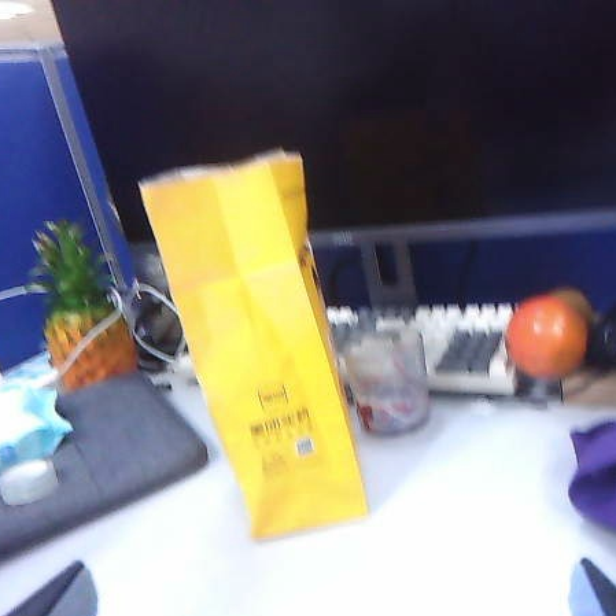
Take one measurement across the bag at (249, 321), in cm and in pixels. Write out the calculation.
Actual size ≈ 28.3 cm
Edges: (219, 167), (291, 533)
Apparent size = √((291 − 219)² + (533 − 167)²) = 373 px
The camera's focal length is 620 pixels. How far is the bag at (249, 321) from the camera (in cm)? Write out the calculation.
Depth = focal length × actual size ÷ apparent size = 620 × 28.3 ÷ 373 = 47.0 cm
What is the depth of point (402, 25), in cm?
56.3
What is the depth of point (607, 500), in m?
0.438
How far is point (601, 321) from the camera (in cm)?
61.3
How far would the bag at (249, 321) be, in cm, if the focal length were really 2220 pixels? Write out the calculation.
Depth = focal length × actual size ÷ apparent size = 2220 × 28.3 ÷ 373 = 168.4 cm
